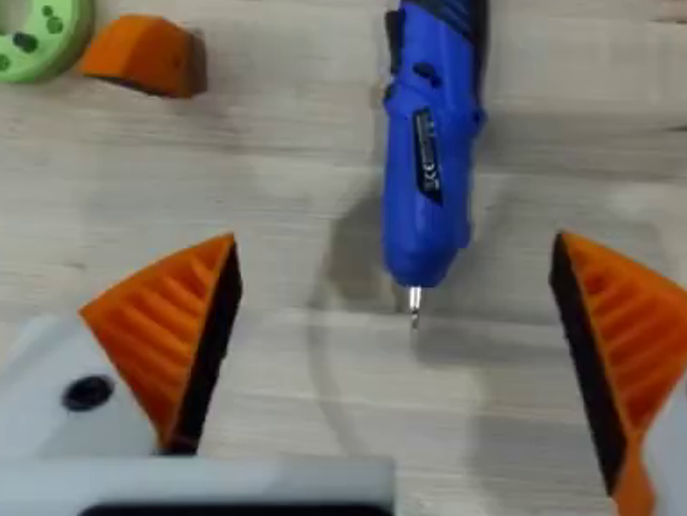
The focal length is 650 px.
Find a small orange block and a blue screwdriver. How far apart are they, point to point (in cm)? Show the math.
Small orange block: at (145, 54), depth: about 32.6 cm
Blue screwdriver: at (438, 22), depth: about 34.1 cm
Difference in the image plane: about 14.9 cm
Depth difference = 34.1 - 32.6 = 1.5 cm
Straight-line distance = sqrt(difference in the image plane^2 + depth difference^2) = sqrt(14.9^2 + 1.5^2) = 15.0 cm
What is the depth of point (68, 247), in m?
0.40
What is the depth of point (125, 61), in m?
0.31
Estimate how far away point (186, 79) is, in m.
0.38
